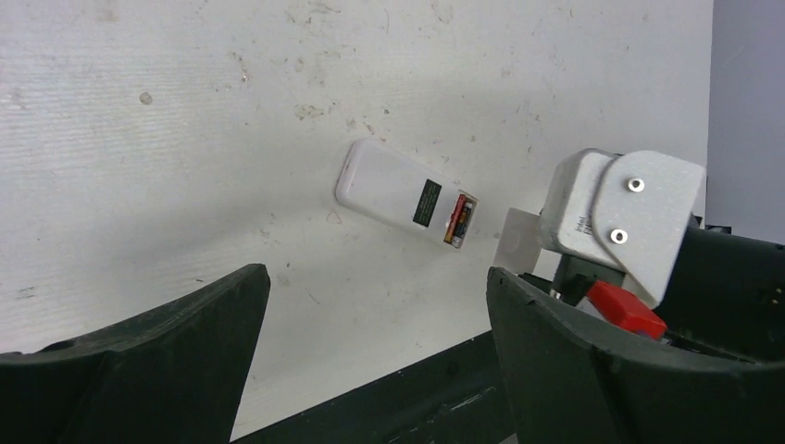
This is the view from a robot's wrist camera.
Prompt: Which side of the fingers is the dark sticker at pixel column 431, row 189 on, and how far over?
Response: right by 3.8 centimeters

Prompt: What forward advance puts the fingertips level with the dark sticker at pixel column 431, row 189?
Response: 15.3 centimeters

